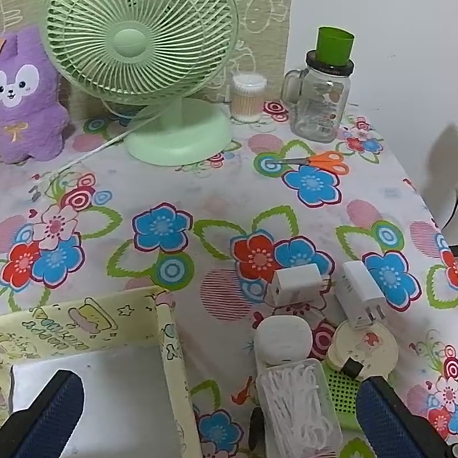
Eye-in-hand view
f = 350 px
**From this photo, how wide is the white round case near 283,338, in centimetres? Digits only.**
5.5

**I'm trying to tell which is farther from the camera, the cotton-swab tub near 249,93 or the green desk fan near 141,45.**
cotton-swab tub

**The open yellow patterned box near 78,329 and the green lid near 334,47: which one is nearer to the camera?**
open yellow patterned box

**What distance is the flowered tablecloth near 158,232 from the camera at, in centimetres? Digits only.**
42.1

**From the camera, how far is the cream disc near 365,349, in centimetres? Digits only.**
32.7

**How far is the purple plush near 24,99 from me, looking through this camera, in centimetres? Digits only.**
41.7

